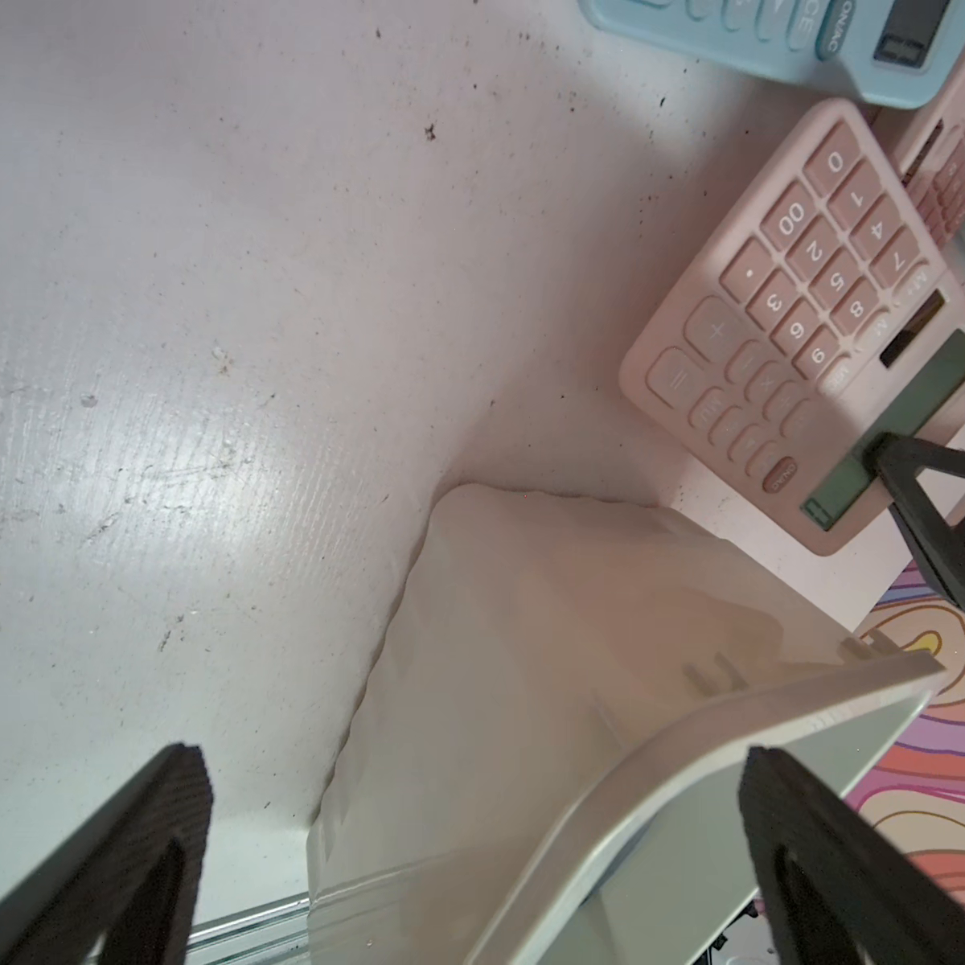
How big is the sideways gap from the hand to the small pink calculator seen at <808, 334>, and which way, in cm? Right: 12.5 cm.
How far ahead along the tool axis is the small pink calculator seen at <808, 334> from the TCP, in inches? ~6.3 in.
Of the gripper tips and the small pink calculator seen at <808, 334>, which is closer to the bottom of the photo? The gripper tips.
